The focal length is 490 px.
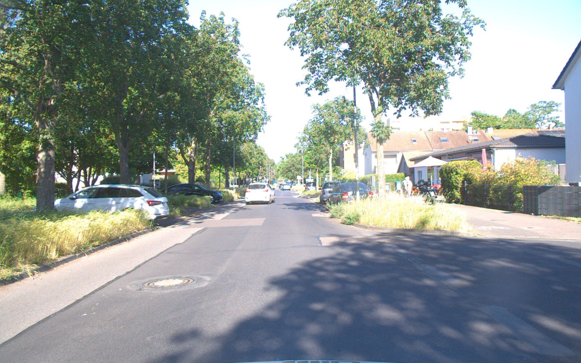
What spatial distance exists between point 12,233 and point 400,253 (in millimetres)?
7412

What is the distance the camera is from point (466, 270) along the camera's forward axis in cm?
800

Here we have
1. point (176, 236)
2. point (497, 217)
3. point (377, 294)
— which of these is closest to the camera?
point (377, 294)

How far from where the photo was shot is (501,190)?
72.0ft

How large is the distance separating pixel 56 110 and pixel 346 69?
34.0 feet

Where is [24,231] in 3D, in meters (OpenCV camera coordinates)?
(-5.23, 0.93, 9.68)

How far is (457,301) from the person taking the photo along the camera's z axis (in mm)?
6028

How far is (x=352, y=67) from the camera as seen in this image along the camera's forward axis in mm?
16642

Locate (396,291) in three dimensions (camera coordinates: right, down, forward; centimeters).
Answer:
(144, 142, 664)

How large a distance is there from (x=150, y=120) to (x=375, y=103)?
1076 centimetres

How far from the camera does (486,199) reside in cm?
2293

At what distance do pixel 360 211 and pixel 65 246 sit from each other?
9.99 m

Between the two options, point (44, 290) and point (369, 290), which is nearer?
point (369, 290)

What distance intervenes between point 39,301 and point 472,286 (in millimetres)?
5957

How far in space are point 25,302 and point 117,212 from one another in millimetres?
8363

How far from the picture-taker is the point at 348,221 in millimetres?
17842

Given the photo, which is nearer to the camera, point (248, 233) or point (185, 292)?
point (185, 292)

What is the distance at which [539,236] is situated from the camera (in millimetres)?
12765

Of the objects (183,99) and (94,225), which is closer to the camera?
(94,225)

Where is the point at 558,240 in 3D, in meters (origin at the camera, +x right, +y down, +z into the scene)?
(6.50, 1.37, 11.81)

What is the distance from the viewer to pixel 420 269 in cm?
820

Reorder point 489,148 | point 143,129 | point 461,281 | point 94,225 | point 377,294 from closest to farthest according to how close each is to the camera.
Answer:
1. point 377,294
2. point 461,281
3. point 94,225
4. point 143,129
5. point 489,148

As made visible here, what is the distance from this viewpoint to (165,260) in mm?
9737
